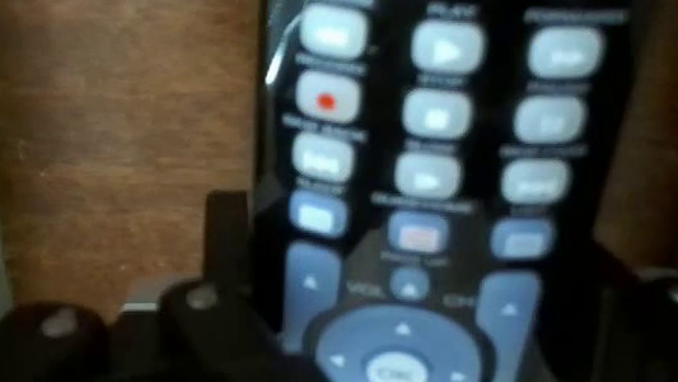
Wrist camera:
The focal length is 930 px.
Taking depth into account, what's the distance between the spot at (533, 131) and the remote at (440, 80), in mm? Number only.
14

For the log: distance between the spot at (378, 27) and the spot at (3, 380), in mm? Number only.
61

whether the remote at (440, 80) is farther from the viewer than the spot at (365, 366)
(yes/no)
No.

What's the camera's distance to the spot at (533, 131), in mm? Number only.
123

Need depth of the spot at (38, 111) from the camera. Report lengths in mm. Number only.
193

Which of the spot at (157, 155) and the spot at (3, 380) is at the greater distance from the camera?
spot at (157, 155)

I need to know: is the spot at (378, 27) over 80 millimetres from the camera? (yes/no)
Yes.

